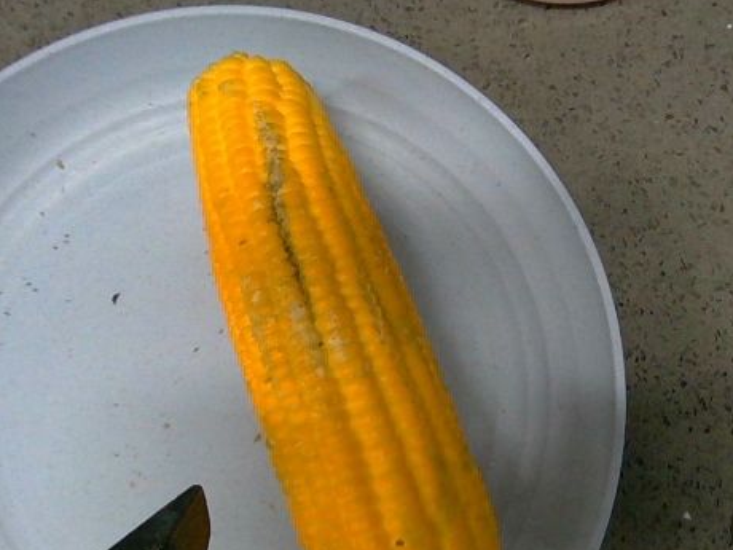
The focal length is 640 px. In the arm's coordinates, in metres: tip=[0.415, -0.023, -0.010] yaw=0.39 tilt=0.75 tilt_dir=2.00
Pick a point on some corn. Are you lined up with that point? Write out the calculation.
Corn: at (335, 337)
Spot straight below the gripper: (447, 503)
Error right in the picture ≈ -0.026 m
Error up in the picture ≈ 0.037 m
Picture right, in the arm's axes = (cos(yaw), sin(yaw)) = (cos(0.39), sin(0.39)) = (0.925, 0.380)
Picture up, in the arm's axes = (-sin(yaw), cos(yaw)) = (-0.380, 0.925)
Move = error right × picture right + error up × picture up = -0.026 × (0.925, 0.380) + 0.037 × (-0.380, 0.925) = (-0.038, 0.024) m
New position = tip + move = (0.415, -0.023) + (-0.038, 0.024) = (0.377, 0.001) m
Length of the move = √((-0.038)² + 0.024²) = 0.045 m
Lined up (within 0.02 m)? 0.045 ≥ 0.02, so no
